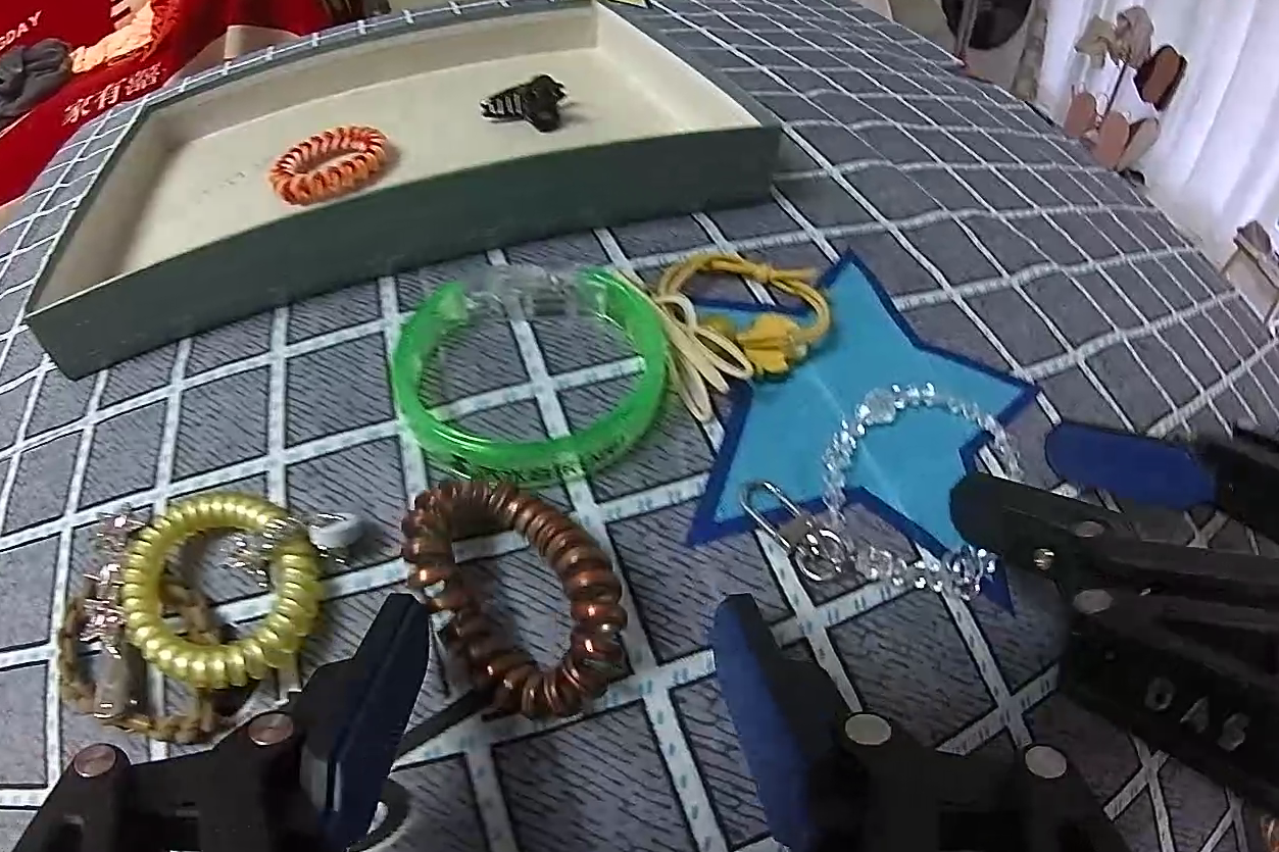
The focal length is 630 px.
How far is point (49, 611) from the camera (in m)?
0.13
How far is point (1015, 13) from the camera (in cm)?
136.2
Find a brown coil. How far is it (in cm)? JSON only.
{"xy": [525, 689], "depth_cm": 11.8}
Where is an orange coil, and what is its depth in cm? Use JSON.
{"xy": [304, 178], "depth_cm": 22.8}
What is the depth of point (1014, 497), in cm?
11.9
